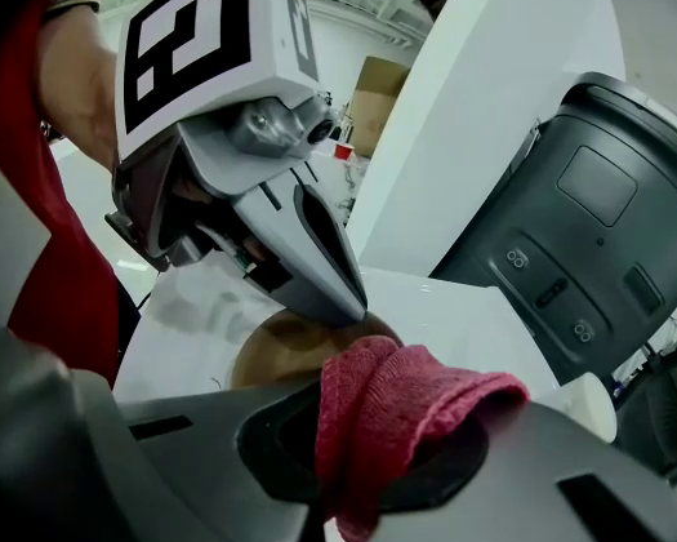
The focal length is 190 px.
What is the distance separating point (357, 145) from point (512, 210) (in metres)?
1.211

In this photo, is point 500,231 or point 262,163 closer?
point 262,163

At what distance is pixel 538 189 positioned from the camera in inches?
11.25

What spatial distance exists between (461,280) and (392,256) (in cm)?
22.1

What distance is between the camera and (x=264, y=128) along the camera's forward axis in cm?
6.2

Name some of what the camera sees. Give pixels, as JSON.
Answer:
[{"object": "folded red cloth", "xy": [386, 411]}]

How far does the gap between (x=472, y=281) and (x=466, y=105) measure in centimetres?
42.5

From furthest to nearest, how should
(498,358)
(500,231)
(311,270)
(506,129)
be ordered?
1. (500,231)
2. (506,129)
3. (498,358)
4. (311,270)

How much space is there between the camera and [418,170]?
33.7 cm

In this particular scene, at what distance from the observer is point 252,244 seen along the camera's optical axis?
8.3 cm

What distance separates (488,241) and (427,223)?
0.604 feet

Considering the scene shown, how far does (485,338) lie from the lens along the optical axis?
0.217 m

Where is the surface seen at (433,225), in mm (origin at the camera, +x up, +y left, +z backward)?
(112, -229, -426)

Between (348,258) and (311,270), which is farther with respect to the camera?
(348,258)

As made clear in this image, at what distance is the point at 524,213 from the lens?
325 millimetres

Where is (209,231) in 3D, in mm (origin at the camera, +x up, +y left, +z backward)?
(17, 58, -81)

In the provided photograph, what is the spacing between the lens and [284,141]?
0.075 metres

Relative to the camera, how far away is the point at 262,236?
0.232 feet
